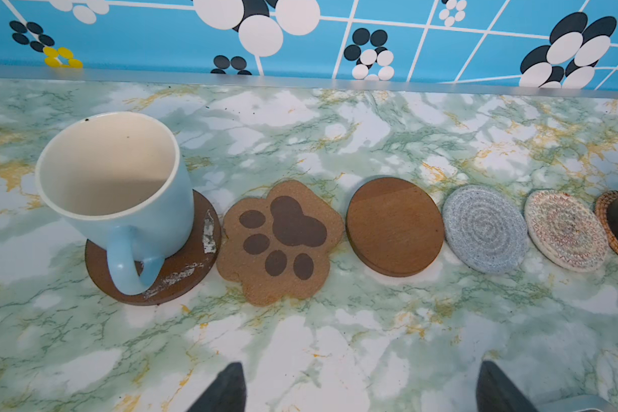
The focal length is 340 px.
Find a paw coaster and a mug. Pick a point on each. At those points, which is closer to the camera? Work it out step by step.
Paw coaster: at (274, 245), depth ≈ 34.3 cm
Mug: at (116, 186), depth ≈ 28.3 cm
Compare the depths: 28.3 < 34.3
Closer to the camera: mug
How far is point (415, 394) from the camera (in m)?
0.30
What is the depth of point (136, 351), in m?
0.28
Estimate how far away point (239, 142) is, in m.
0.41
